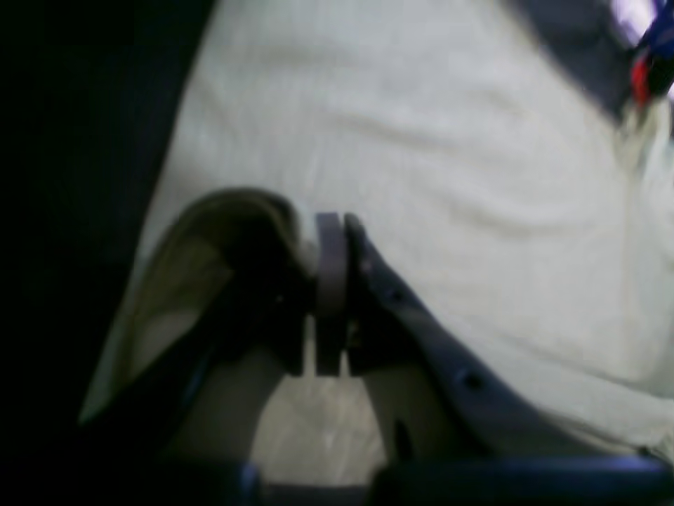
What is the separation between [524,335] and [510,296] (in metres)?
0.03

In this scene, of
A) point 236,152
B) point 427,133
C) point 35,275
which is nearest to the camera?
point 35,275

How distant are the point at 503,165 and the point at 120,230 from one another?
268 millimetres

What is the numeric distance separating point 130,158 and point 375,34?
0.17 meters

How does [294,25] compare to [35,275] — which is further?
[294,25]

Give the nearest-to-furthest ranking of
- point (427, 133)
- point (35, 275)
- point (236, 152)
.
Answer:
point (35, 275) < point (236, 152) < point (427, 133)

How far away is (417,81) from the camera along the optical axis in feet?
0.83

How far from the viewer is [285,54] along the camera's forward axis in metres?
0.20

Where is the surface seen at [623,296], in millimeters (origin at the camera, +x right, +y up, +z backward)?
(283, -43, -386)

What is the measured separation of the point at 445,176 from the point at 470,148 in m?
0.04

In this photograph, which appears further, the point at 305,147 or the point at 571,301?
the point at 571,301

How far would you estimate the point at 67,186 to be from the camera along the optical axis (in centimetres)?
13.6

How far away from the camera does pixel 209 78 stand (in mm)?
175

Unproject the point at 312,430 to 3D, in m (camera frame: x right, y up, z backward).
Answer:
(-0.012, -0.083, -0.178)

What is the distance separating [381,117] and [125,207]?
153mm

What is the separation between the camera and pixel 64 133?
13.9 cm

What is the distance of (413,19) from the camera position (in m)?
0.26

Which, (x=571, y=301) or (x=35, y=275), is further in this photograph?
(x=571, y=301)

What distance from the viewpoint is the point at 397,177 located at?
234mm

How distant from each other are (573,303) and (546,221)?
77 mm

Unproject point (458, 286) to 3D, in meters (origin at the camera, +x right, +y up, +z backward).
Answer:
(0.080, -0.022, -0.256)

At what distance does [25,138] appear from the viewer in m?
0.13

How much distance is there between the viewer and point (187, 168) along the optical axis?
16.1 centimetres
